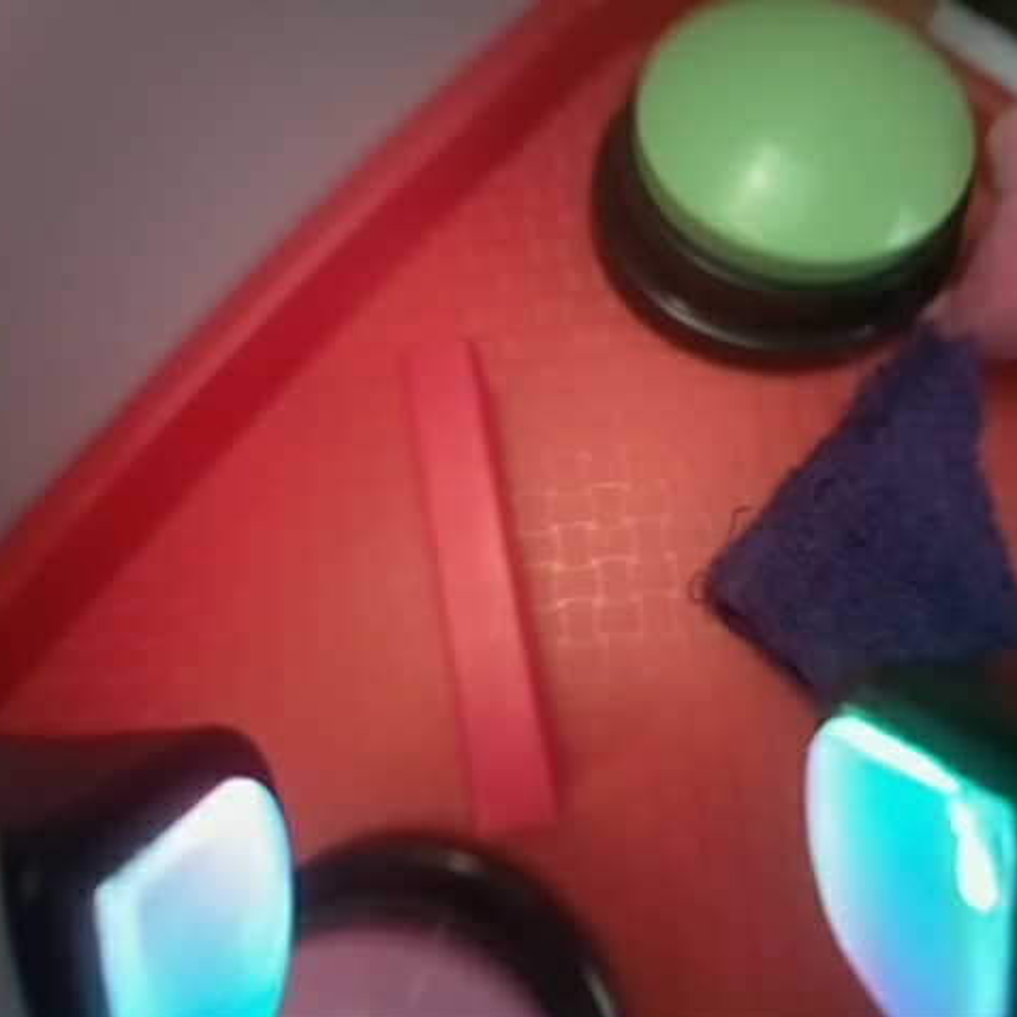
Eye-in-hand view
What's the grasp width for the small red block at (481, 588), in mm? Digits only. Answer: 14
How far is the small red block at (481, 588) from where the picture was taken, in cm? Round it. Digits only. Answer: 13
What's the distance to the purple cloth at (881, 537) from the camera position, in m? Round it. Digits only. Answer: 0.14
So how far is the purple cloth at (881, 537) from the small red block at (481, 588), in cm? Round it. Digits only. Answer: 8
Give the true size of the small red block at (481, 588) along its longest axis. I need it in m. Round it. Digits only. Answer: 0.09
